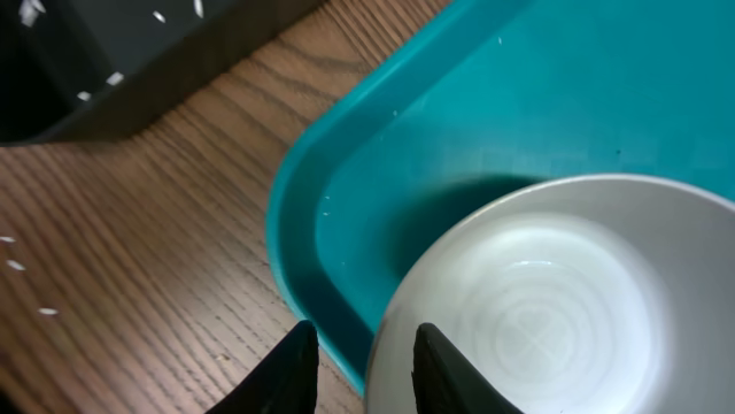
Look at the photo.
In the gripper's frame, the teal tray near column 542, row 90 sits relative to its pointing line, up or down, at 0.052 m up.
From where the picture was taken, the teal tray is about 0.140 m away.
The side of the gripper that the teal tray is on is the right.
